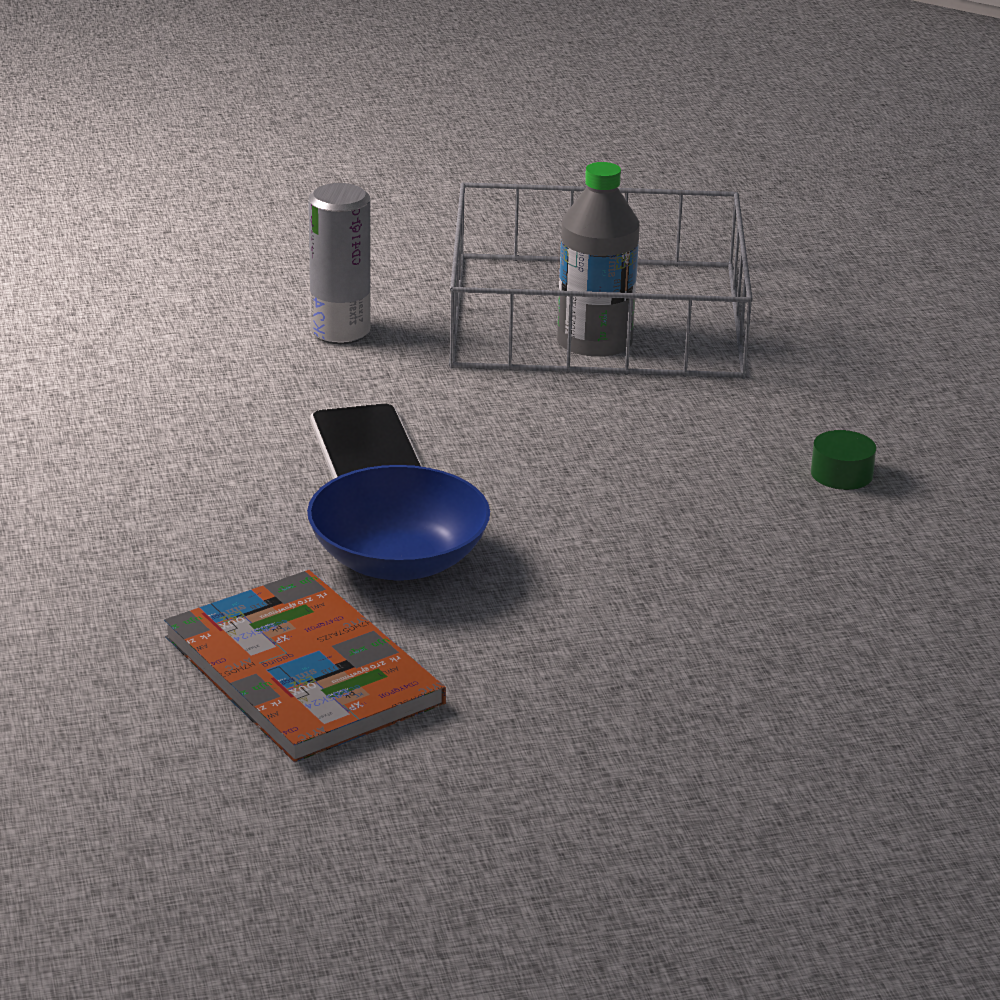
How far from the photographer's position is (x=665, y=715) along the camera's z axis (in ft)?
5.677

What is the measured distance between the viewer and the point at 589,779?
1666 mm

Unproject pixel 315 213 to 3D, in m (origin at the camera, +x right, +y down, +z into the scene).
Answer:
(-0.158, -0.245, 2.135)

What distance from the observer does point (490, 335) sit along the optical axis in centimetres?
221.6

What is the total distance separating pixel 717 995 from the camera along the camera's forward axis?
1488mm

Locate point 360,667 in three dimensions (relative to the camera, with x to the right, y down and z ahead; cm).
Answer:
(-9.7, 11.7, 174.4)

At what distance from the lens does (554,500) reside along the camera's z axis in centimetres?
197.5

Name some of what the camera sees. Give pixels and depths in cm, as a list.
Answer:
- can (340, 263): 215.0 cm
- cap (843, 459): 198.8 cm

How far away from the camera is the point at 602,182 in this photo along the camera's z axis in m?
2.122

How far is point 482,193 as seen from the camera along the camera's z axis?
248.0cm

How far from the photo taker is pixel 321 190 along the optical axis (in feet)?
7.052

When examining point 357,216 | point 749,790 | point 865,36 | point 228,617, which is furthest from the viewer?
point 865,36

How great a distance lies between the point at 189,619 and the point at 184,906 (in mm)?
297

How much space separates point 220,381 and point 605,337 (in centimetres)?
33.7

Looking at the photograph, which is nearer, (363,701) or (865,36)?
(363,701)

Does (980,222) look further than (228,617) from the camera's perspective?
Yes

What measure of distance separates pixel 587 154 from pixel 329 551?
0.850 metres

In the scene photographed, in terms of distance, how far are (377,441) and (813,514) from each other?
1.174 feet
